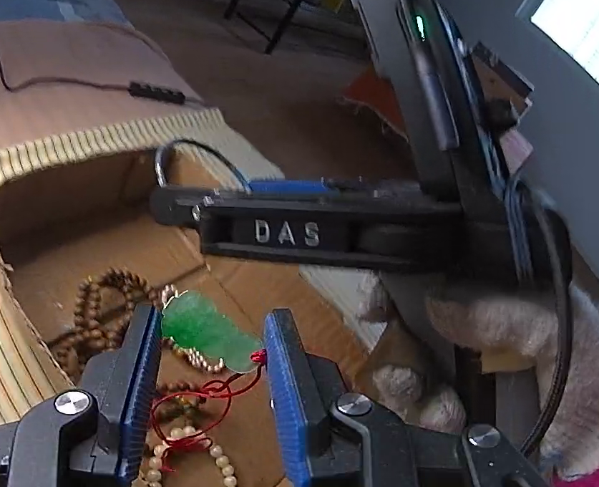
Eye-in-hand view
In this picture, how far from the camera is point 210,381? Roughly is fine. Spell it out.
twenty-eight centimetres
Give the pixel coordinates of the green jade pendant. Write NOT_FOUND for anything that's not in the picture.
208,333
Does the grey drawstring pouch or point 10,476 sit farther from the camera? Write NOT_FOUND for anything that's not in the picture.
NOT_FOUND
